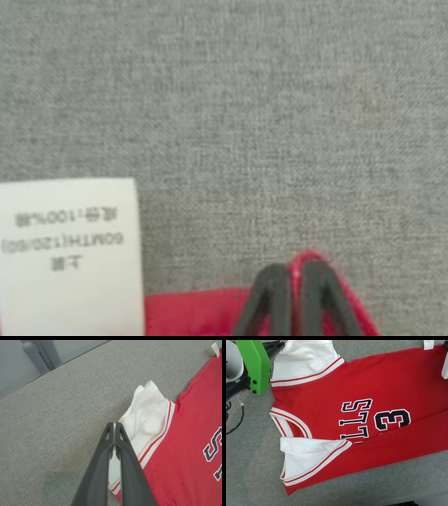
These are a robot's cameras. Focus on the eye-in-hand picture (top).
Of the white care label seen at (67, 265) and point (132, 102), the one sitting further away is point (132, 102).
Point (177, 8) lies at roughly 14.5 centimetres from the camera.
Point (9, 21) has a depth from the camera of 14.3 centimetres.
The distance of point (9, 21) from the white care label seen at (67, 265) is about 7.2 centimetres.
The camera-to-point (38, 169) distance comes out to 12.6 centimetres.
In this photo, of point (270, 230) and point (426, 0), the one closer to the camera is point (270, 230).
